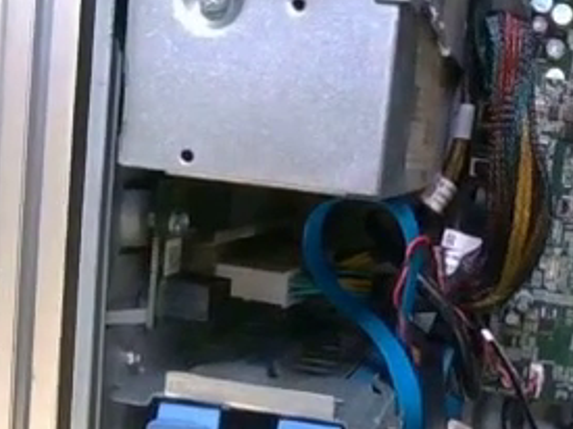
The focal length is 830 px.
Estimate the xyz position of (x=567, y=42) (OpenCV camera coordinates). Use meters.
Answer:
(0.107, -0.066, 0.306)

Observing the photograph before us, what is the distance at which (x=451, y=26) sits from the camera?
0.809 feet

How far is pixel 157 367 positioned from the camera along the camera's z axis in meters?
0.229

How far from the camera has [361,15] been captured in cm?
18.5

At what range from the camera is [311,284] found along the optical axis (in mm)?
267

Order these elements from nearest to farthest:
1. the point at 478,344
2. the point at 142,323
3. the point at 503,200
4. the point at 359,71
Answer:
the point at 359,71
the point at 142,323
the point at 503,200
the point at 478,344

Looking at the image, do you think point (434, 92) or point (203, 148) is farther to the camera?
point (434, 92)

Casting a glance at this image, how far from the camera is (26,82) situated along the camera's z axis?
15.38 inches

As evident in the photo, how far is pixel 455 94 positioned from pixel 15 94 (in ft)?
0.653

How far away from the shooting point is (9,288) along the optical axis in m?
0.398

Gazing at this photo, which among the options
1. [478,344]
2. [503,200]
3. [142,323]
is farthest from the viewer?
[478,344]

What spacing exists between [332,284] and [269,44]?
9.7 cm

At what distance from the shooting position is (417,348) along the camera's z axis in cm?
25.2

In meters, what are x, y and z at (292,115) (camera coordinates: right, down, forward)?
(0.002, -0.022, 0.190)

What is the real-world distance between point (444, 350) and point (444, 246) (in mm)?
45

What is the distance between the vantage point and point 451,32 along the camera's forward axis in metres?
0.249

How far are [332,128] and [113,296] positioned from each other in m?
0.073

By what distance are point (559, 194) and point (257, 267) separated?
128mm

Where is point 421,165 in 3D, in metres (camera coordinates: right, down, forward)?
(0.042, -0.015, 0.250)

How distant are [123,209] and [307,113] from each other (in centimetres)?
5.7

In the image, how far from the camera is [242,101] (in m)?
0.193

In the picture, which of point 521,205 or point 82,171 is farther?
point 521,205

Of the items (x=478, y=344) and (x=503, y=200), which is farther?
(x=478, y=344)
